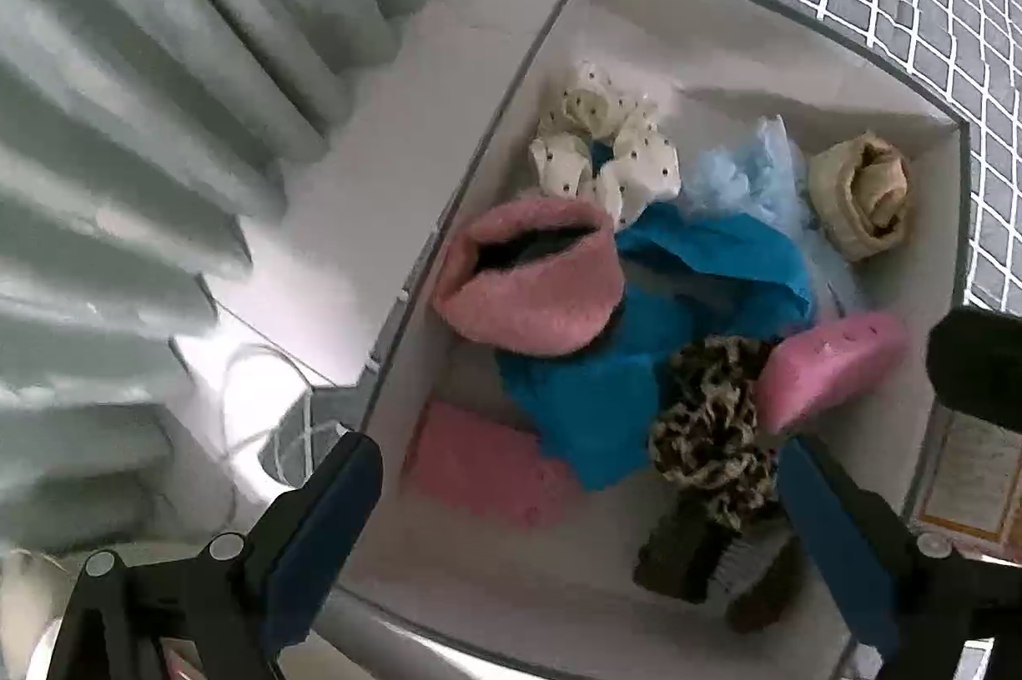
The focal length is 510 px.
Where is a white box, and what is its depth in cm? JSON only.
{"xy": [515, 102], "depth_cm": 17.4}
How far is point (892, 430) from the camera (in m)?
0.186
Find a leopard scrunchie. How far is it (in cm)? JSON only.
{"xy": [713, 428], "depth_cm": 17.9}
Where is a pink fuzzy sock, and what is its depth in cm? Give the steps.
Pixel: (528, 287)
Edge pixels: (446, 258), (624, 289)
Apparent size = sqrt((624 - 446)^2 + (289 - 258)^2) = 181 px
Physical size ≈ 6.1 cm
Depth = focal length * physical size / apparent size = 510 * 6.1 / 181 = 17.2 cm
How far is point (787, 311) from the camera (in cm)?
19.5
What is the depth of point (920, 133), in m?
0.215
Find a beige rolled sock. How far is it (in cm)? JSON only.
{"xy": [862, 194], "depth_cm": 20.8}
